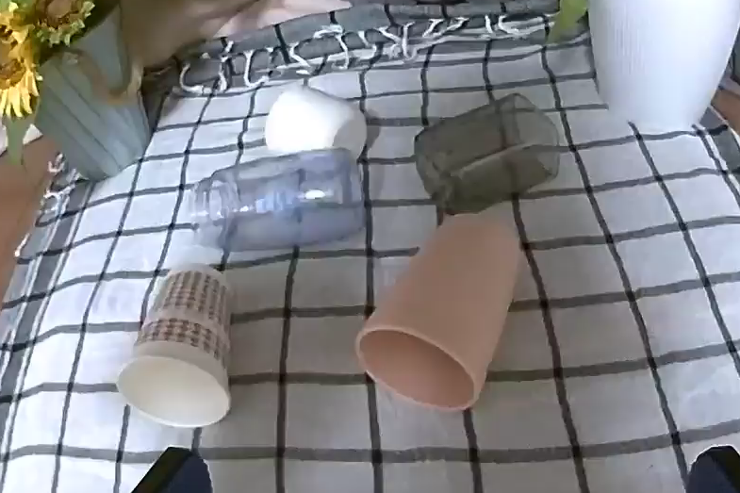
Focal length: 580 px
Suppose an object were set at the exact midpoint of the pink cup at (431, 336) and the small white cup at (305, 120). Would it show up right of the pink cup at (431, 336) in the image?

no

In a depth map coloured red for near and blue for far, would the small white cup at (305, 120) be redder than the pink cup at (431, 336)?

no

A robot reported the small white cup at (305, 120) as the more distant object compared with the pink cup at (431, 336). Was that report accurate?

yes

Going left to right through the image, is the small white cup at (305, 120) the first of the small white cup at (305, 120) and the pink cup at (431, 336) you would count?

yes

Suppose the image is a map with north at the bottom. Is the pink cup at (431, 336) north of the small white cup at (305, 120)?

yes

